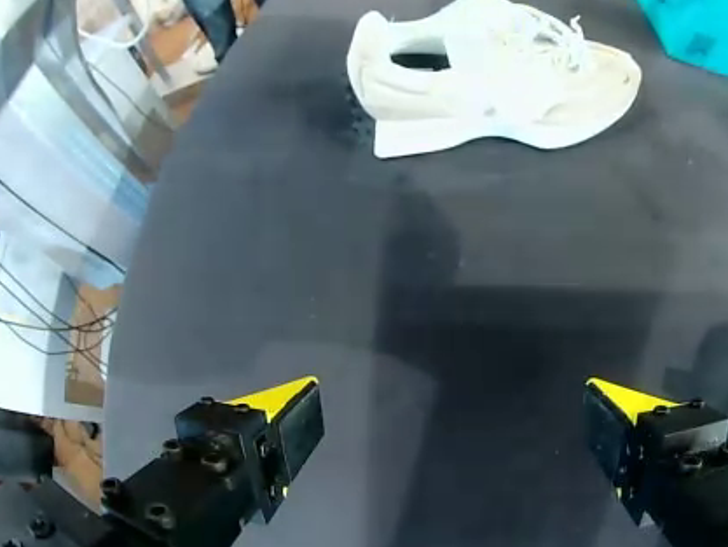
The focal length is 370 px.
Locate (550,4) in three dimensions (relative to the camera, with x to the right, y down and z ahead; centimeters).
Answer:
(24.5, -39.3, 37.5)

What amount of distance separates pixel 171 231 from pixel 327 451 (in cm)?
26.7

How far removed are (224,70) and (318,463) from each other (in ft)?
1.61

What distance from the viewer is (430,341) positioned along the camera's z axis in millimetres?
263

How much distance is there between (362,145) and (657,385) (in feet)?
1.10

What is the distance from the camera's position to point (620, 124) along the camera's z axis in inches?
11.29

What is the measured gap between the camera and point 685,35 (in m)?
0.26

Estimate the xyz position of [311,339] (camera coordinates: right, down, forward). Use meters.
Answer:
(-0.042, 0.051, 0.284)

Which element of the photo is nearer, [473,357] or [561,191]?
[473,357]

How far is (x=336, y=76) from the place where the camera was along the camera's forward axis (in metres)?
0.38

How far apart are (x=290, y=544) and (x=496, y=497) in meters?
0.17

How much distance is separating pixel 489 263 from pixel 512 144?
0.402 feet

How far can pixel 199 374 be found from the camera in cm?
29.6

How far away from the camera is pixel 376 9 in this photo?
42.6cm

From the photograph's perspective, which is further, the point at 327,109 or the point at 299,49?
the point at 299,49

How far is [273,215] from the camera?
1.087 feet

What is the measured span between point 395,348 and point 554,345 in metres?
0.12

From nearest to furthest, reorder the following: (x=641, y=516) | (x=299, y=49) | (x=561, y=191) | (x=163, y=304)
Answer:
(x=641, y=516)
(x=561, y=191)
(x=163, y=304)
(x=299, y=49)

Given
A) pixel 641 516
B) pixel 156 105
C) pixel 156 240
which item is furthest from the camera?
pixel 156 105

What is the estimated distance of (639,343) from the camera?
8.73 inches

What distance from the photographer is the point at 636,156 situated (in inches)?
10.70

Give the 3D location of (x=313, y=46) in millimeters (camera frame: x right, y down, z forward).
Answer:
(-83, -292, 416)

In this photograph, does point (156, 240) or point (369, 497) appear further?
point (156, 240)
